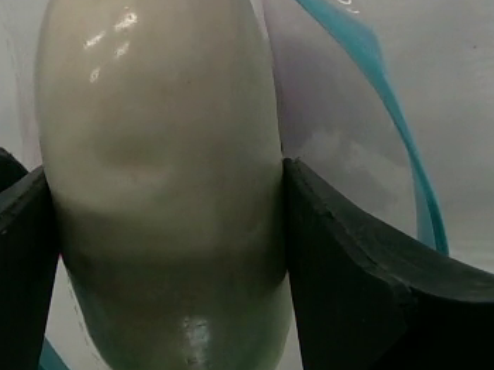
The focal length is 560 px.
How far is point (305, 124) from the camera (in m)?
0.248
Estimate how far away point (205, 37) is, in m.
0.109
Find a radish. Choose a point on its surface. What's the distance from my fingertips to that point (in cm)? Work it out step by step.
Where the fingertips would meet: pixel (173, 176), depth ≈ 14.9 cm
Radish: pixel (163, 44), depth ≈ 10.6 cm
Forward = object depth - fingertip depth = 10.6 - 14.9 = -4.3 cm
Right of the fingertips ≈ -0.1 cm
Down from the fingertips ≈ -3.0 cm
Distance = √(forward² + right² + down²) = √((-4.3)² + (-0.1)² + (-3.0)²) = 5.2 cm
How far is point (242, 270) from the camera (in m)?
0.117
